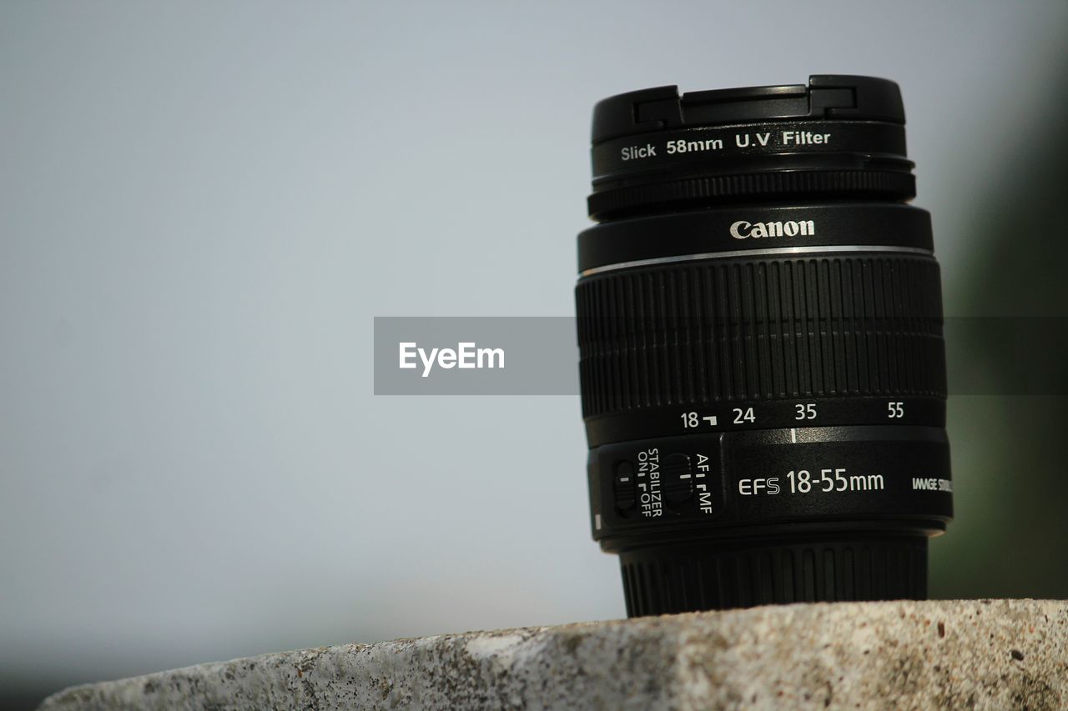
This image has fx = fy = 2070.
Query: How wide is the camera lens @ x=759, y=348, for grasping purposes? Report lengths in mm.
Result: 68 mm or so.
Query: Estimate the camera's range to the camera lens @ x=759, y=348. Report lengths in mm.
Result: The depth is 381 mm.
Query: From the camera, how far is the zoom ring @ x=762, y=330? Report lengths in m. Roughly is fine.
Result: It's about 0.38 m away.
